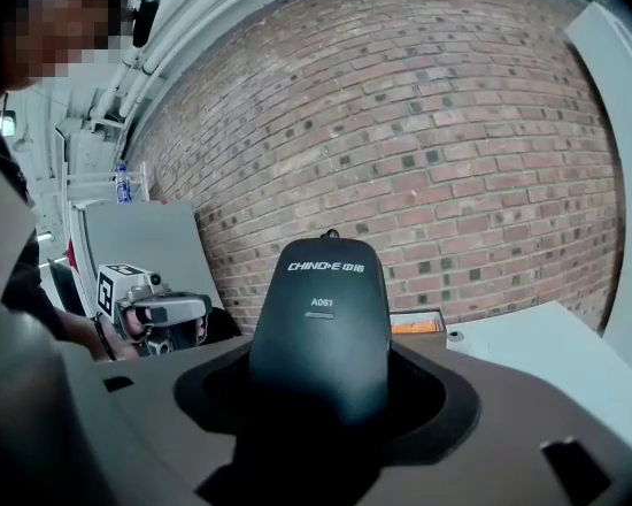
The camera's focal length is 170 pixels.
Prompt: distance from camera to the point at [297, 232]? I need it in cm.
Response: The camera is 67.2 centimeters from the point at [297, 232].

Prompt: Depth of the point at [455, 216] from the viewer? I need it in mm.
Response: About 451 millimeters.

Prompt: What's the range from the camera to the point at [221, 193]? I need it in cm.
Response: About 77.5 centimeters from the camera.

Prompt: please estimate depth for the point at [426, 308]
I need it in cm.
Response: Around 55.0 centimeters.

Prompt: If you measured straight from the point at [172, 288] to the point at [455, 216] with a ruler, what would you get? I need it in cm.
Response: Close to 111.0 centimeters.

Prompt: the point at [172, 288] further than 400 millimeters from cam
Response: Yes.

